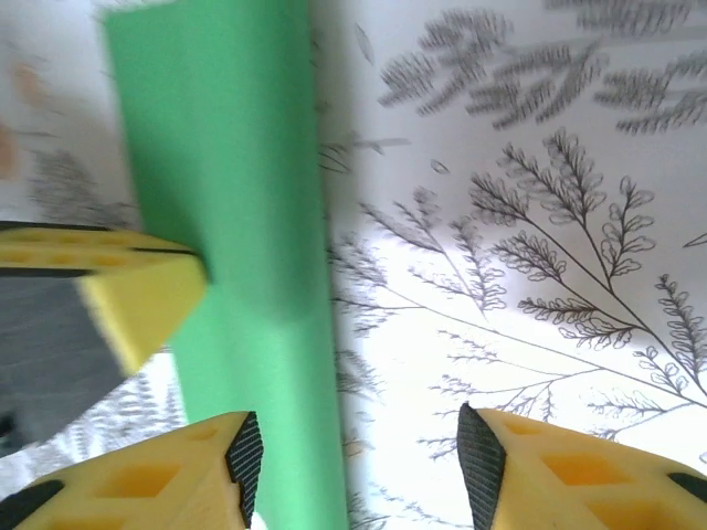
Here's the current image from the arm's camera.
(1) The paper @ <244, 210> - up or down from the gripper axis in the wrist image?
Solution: Looks like up.
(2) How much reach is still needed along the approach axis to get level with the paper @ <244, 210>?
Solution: 4.5 cm.
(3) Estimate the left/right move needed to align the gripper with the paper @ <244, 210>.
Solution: Should be 3.2 cm to the left.
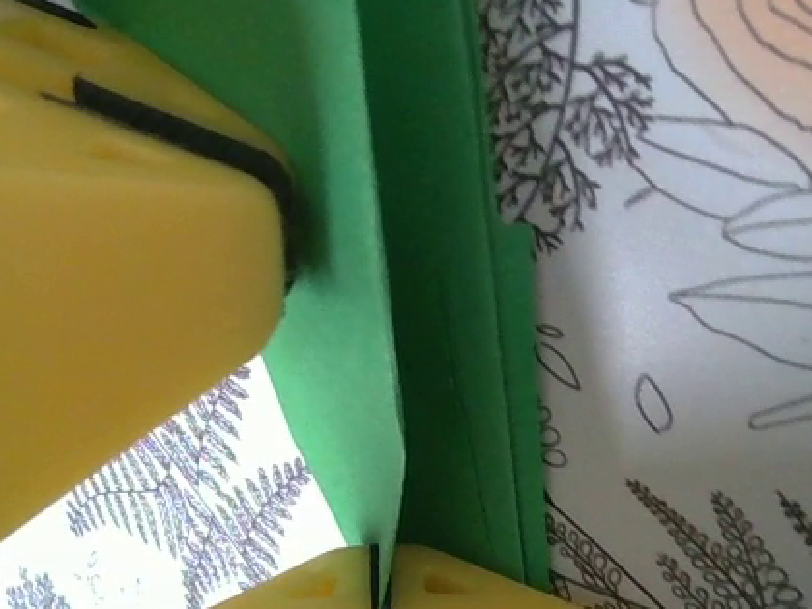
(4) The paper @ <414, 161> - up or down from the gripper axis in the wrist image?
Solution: Looks like up.
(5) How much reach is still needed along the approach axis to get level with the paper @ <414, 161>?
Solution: 0.6 cm.
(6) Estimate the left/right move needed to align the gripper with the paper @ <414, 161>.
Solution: Should be 0.3 cm to the right.
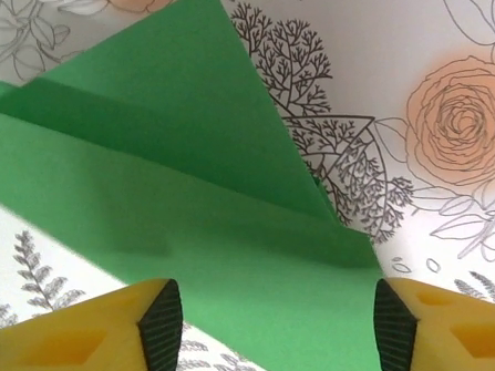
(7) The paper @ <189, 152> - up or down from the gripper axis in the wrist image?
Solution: Looks like up.
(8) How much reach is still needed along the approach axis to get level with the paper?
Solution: 4.3 cm.
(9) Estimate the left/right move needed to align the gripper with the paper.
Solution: Should be 2.5 cm to the left.
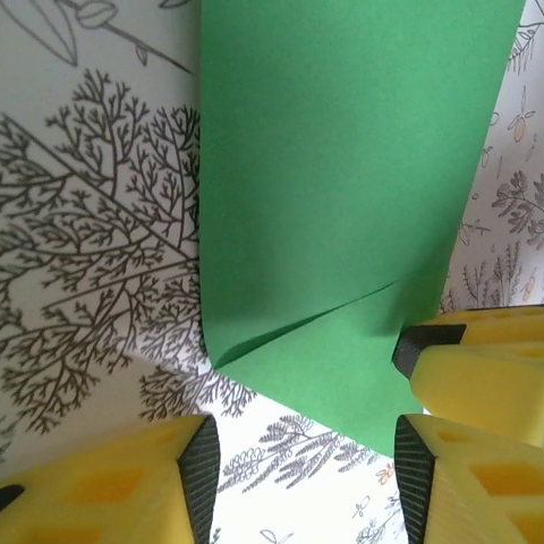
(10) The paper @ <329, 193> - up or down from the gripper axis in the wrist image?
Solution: Looks like up.
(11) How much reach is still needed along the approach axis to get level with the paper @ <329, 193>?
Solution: 3.3 cm.
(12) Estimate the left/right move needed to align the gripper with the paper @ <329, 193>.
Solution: Should be 0.5 cm to the right.
